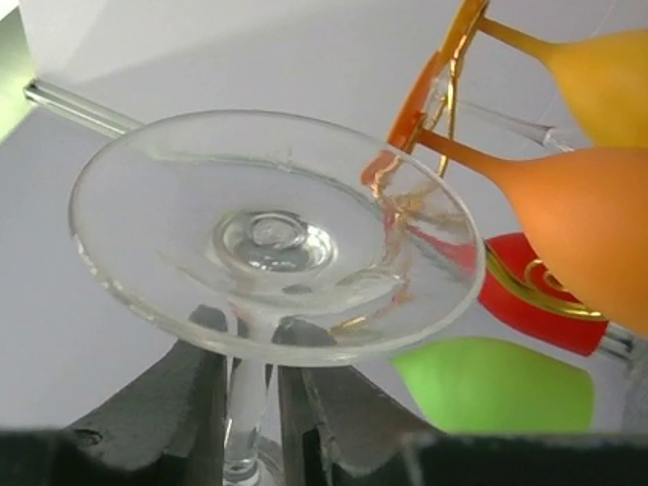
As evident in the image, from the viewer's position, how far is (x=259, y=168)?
0.17 m

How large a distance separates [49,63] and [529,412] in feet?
2.81

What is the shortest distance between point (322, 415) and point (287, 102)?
0.78 meters

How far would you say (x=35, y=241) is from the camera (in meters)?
0.88

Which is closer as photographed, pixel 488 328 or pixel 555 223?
pixel 555 223

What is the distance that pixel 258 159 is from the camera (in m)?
0.17

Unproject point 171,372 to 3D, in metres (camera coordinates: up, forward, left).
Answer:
(-0.020, 0.100, 0.024)

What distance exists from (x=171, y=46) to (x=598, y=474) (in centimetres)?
87.0

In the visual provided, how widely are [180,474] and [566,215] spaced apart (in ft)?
0.85

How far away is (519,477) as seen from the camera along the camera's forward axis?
0.03m

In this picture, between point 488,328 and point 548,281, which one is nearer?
point 548,281

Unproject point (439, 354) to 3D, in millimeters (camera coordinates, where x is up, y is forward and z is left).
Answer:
(-71, 427, -72)

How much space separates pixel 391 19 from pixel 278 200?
0.58 metres

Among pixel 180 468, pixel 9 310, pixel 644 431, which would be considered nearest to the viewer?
pixel 180 468

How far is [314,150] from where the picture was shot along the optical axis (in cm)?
17.4

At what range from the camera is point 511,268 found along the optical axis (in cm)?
43.4

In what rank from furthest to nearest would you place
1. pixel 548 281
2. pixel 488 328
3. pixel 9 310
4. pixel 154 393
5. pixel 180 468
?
pixel 488 328 → pixel 9 310 → pixel 548 281 → pixel 154 393 → pixel 180 468

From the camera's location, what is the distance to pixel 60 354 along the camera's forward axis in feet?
2.63

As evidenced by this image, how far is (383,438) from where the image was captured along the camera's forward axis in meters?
0.08

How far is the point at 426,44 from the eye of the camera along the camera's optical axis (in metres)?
0.70

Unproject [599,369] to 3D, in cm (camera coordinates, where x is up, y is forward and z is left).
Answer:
(-16.6, 90.2, -35.9)

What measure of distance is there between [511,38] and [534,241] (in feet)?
0.44
